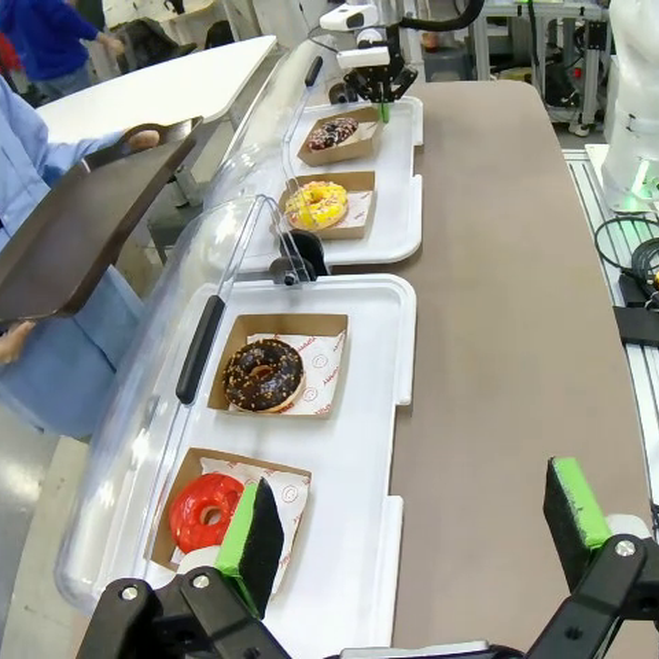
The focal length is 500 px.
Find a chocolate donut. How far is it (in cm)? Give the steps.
Pixel: (264, 374)
Endpoints: (224, 375), (304, 375)
Apparent size = 304 − 224 = 80 px
Real size ≈ 9.3 cm
Distance from the camera = focal length × real size ÷ apparent size = 500 × 9.3 ÷ 80 = 58.1 cm
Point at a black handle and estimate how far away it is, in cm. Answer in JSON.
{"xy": [199, 346], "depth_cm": 35.3}
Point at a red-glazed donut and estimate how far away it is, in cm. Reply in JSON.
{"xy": [216, 493], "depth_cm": 45.9}
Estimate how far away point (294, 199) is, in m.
0.71
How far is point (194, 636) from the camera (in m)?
0.09
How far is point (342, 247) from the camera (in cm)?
67.1
